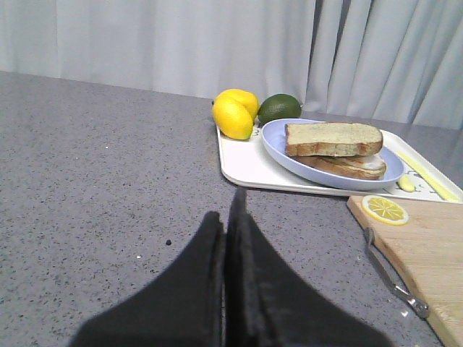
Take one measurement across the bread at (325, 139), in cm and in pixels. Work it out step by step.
Physical size ≈ 13.7 cm
Edge pixels: (286, 139), (382, 139)
Apparent size = 382 - 286 = 96 px
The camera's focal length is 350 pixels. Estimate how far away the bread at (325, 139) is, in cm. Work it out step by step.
Depth = focal length * physical size / apparent size = 350 * 13.7 / 96 = 49.9 cm
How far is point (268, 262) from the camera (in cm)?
8.3
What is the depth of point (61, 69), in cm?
71.4
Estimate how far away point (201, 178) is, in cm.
47.8
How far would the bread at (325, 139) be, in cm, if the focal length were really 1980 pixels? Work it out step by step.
Depth = focal length * physical size / apparent size = 1980 * 13.7 / 96 = 282.6 cm
